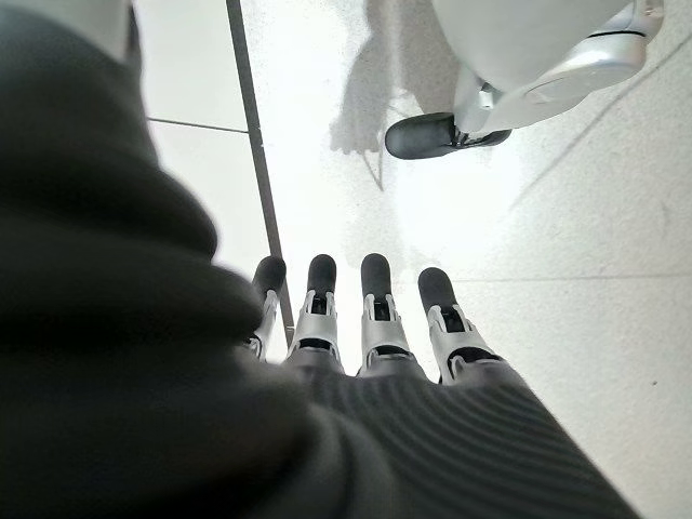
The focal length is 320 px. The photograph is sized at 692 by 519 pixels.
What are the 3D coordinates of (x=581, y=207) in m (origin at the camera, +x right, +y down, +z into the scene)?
(0.360, -0.075, 0.435)

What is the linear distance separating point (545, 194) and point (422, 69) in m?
0.242

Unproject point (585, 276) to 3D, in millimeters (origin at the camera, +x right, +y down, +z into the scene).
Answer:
(382, 20, 455)

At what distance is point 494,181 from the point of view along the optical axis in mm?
454

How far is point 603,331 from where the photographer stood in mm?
467

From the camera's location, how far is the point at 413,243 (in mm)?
503

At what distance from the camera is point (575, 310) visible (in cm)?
46.9

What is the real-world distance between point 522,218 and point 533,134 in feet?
0.372

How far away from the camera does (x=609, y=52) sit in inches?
6.94

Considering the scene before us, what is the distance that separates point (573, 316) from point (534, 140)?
0.263m

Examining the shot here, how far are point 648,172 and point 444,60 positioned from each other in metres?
0.301

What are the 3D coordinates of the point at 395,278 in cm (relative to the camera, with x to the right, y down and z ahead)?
(12.7, 2.7, 52.4)

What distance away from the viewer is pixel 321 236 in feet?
1.742

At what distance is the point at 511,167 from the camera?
0.445 metres

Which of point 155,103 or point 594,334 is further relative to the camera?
point 594,334

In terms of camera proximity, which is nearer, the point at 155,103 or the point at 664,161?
the point at 155,103

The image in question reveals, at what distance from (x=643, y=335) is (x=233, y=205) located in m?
0.612

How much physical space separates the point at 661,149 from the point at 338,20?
453 millimetres

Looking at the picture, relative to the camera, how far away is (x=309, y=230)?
1.747 feet

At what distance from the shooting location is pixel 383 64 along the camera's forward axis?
0.449 meters
